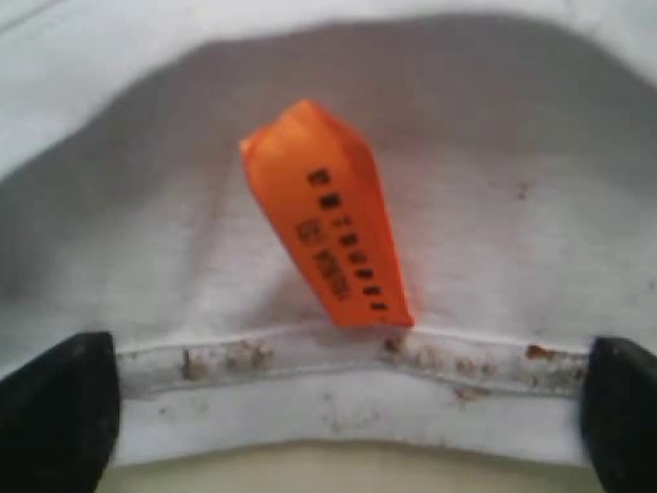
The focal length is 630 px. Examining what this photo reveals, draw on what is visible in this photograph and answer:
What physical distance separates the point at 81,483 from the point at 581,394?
8.9cm

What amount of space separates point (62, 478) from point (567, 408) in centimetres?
8.8

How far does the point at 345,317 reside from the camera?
0.111 metres

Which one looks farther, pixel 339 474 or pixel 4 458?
pixel 339 474

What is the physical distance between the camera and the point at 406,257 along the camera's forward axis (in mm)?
111

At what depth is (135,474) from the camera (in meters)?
0.129

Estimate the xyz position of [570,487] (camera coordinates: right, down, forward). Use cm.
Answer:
(4.8, 4.8, 12.9)

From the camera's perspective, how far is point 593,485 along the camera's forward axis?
129mm

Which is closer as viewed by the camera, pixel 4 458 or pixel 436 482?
pixel 4 458

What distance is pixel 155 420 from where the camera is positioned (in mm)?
122

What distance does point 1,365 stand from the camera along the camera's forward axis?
0.389 ft

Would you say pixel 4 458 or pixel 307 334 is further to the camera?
pixel 307 334

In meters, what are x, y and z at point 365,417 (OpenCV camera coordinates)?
(0.007, 0.032, 0.119)

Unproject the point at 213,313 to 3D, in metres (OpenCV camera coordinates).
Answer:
(-0.021, 0.012, 0.117)

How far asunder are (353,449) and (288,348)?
0.025 metres

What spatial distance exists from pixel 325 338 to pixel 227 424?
0.080ft

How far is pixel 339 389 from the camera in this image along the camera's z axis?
121 millimetres

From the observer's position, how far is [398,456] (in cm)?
12.6

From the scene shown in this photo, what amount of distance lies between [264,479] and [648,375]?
0.073 meters

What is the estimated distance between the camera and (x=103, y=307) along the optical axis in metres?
0.116

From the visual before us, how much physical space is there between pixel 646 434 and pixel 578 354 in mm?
19
